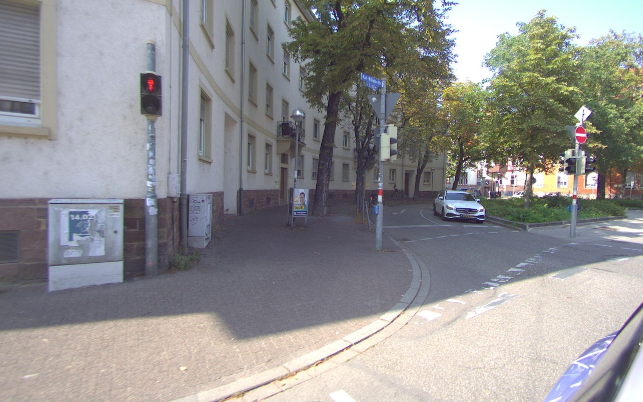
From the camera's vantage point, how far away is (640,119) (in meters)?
23.1

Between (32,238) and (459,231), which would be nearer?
(32,238)

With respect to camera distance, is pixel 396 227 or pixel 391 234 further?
pixel 396 227

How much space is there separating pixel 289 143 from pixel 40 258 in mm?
17952

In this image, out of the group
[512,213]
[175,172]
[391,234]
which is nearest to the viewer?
[175,172]

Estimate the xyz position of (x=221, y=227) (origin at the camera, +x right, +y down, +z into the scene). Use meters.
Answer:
(-2.67, 0.81, 9.33)

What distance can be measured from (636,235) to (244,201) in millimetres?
14999

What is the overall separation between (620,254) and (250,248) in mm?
8917

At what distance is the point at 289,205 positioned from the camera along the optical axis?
1101 cm

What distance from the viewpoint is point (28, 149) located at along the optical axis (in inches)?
168

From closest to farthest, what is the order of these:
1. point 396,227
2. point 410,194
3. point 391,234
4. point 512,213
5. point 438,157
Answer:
point 391,234
point 396,227
point 512,213
point 438,157
point 410,194

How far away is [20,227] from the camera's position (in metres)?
4.24

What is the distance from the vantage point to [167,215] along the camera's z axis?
5155 mm

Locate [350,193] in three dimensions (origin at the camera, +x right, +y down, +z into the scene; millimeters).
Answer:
(3310, -334, 33002)

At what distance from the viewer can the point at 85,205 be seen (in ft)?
14.0

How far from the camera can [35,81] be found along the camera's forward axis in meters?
4.38

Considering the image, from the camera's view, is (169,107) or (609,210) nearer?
(169,107)

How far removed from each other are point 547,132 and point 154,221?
64.0 ft

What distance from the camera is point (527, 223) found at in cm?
1354

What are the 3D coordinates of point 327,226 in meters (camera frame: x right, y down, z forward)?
(0.34, 0.95, 11.37)

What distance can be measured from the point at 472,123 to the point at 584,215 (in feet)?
54.4

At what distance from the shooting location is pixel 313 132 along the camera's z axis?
26163 mm

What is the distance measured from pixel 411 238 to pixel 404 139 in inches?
997
